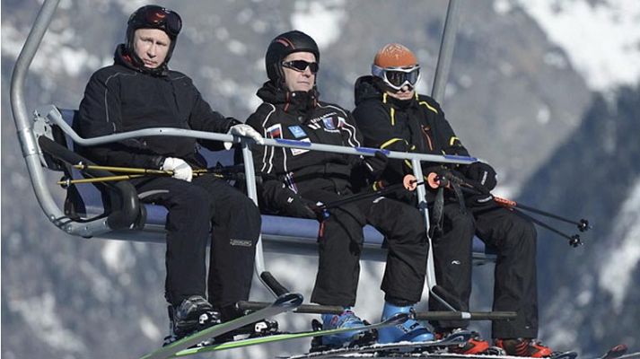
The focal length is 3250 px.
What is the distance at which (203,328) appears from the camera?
60.3 ft

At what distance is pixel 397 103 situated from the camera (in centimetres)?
2175

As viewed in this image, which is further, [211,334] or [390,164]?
[390,164]

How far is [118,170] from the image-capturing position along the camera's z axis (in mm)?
19359

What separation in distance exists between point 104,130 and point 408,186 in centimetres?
200

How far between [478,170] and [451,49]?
369cm

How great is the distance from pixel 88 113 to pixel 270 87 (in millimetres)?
1790

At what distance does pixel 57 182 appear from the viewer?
19.6m

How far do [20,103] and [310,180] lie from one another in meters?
1.94

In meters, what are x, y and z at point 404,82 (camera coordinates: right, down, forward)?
(0.56, -0.65, 21.64)

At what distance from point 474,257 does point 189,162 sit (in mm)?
2102

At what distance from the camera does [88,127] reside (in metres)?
19.7

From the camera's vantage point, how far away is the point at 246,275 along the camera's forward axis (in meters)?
19.0

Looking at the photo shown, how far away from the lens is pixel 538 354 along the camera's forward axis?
2053 centimetres

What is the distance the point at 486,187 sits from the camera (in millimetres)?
21297

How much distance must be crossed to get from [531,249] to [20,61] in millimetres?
3670

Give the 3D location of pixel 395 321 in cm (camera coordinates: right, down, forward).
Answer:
(44, 83, 1891)

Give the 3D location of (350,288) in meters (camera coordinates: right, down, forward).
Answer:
(0.19, 0.66, 19.72)

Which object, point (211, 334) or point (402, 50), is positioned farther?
point (402, 50)

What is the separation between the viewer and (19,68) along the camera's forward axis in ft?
66.3
